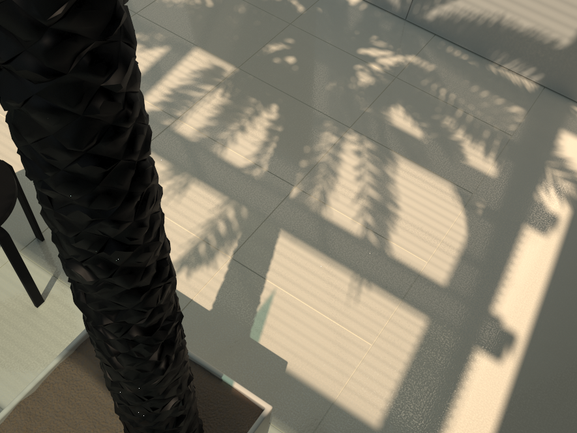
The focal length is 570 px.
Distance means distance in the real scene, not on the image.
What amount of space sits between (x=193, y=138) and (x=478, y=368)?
2.73 metres

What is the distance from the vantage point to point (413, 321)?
3.75 m

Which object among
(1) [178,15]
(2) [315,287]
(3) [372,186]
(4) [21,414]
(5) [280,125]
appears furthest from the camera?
(1) [178,15]

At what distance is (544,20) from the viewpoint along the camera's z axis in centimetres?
526

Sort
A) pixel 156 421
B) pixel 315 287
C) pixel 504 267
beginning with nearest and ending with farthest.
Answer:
1. pixel 156 421
2. pixel 315 287
3. pixel 504 267

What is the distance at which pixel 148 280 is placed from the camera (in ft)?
4.37

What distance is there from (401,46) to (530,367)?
328 cm

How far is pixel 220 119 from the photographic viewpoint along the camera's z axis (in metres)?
4.77

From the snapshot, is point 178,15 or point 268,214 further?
point 178,15

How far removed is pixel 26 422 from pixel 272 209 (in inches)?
89.9

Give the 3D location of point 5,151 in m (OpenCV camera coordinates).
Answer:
(-2.09, -0.47, 4.32)

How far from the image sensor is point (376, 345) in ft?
11.8

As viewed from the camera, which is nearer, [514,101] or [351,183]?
[351,183]

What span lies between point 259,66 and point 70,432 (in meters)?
3.64

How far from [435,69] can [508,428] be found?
3.37m

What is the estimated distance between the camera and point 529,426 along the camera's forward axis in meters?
3.35

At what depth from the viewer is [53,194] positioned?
42.8 inches

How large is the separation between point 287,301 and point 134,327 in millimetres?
2353

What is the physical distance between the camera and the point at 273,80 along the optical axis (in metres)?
5.14

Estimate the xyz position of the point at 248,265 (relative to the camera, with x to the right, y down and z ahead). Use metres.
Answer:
(-0.28, 0.34, 3.90)

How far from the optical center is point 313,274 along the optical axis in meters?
3.91

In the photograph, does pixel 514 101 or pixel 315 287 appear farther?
pixel 514 101

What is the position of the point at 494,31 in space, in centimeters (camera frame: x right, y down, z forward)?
(186, -164, 551)
